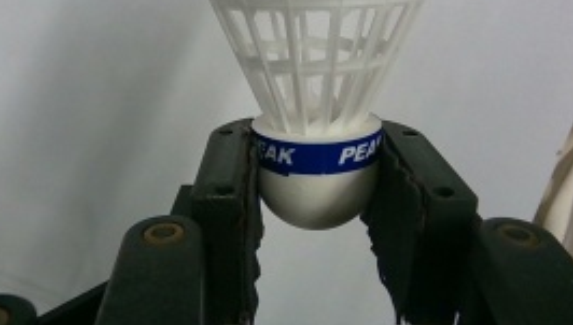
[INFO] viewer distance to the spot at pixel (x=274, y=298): 24.1 centimeters.
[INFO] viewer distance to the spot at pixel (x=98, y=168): 22.5 centimeters.
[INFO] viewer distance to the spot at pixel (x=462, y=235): 7.7 centimeters.
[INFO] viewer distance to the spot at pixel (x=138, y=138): 22.7 centimeters.
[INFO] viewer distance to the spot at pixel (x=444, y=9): 24.7 centimeters.
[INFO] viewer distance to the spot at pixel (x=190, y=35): 22.9 centimeters.
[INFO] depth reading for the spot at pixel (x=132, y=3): 22.4 centimeters.
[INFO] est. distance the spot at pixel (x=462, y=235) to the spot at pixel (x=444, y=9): 20.2 centimeters.
